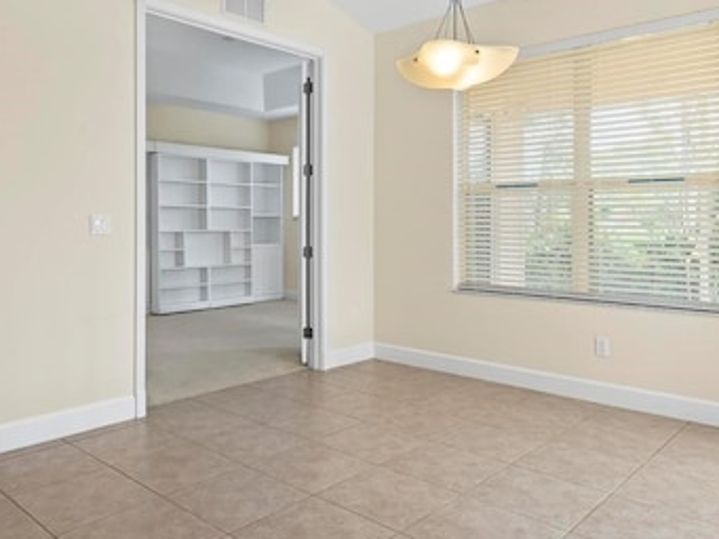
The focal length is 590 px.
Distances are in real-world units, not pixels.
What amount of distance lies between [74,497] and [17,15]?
2.45m

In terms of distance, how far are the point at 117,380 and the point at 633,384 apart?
3.25 m

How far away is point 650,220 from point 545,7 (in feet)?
5.41

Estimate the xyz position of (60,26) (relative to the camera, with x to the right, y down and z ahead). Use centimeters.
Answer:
(-169, -137, 310)

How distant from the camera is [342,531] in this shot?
2.41 meters

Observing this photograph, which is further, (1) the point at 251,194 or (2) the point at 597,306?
(1) the point at 251,194

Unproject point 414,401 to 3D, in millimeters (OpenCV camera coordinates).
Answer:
(350, 872, 4130)

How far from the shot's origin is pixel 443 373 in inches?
191

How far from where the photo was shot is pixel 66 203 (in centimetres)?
322

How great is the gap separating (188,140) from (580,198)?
19.2 feet

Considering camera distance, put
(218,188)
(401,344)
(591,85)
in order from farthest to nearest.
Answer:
(218,188) > (401,344) > (591,85)

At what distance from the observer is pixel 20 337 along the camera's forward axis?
10.2 feet

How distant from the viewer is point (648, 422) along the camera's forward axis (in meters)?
3.82

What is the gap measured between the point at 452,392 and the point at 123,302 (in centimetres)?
233

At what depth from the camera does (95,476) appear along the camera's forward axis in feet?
9.23

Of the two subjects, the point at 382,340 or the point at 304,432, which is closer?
the point at 304,432

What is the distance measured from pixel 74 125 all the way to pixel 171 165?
4786mm

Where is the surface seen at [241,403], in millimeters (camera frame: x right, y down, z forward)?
(-804, 882, 3990)

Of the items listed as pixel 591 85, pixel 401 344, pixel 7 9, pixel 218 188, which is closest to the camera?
pixel 7 9

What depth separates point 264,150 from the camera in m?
9.40

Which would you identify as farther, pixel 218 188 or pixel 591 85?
pixel 218 188

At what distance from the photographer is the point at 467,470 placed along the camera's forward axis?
3.03m

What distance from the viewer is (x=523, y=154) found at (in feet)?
14.5
